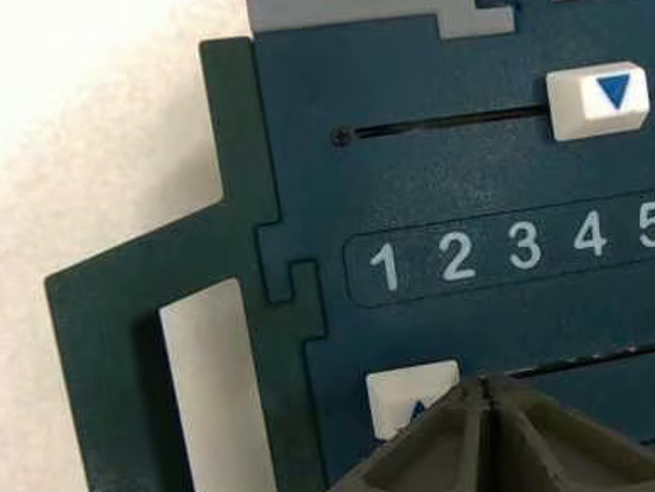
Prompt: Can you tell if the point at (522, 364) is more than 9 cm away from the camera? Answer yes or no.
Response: yes

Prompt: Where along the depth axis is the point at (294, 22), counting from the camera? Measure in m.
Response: 0.146 m

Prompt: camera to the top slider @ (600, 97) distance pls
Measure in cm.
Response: 13.4 cm

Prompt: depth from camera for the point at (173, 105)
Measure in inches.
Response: 9.1 in

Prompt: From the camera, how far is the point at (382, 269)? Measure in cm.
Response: 15.0 cm

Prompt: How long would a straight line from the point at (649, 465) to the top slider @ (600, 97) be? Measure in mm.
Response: 75 mm

